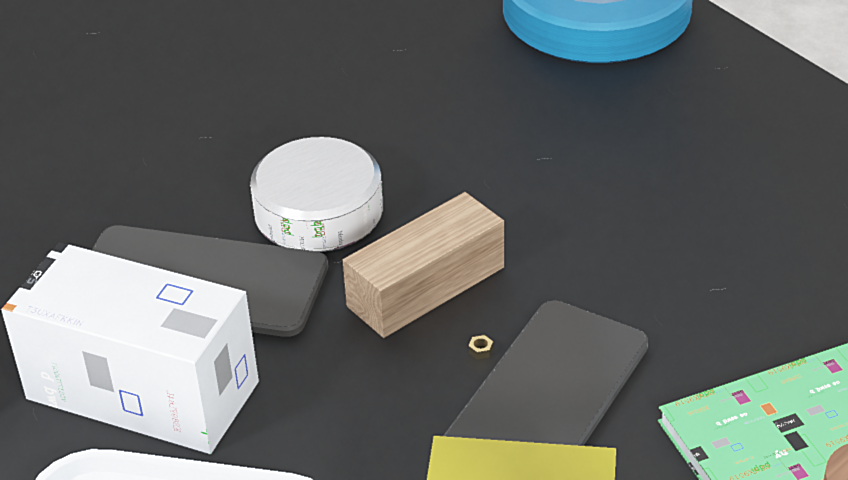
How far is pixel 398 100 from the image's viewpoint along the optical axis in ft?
3.906

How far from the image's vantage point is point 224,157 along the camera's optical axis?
3.764 ft

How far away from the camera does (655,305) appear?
1021mm

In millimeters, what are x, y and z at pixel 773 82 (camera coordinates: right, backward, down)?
(252, -1191, -114)

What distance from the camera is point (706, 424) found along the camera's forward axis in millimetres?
929

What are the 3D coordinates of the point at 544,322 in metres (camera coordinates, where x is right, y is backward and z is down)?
(0.073, -1.001, 0.050)

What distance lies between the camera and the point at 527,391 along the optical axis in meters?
0.958

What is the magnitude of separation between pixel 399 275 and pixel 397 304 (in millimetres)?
20

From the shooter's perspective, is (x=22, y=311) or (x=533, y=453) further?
(x=22, y=311)

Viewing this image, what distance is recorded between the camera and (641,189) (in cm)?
110.6

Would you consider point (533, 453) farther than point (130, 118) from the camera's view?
No

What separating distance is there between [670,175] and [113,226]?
37.3cm

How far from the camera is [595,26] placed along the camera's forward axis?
1.194 meters

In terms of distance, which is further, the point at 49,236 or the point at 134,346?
the point at 49,236

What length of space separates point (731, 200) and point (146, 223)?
1.274ft

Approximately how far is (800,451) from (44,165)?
1.816 ft

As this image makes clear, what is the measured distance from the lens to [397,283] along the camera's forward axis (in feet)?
3.242
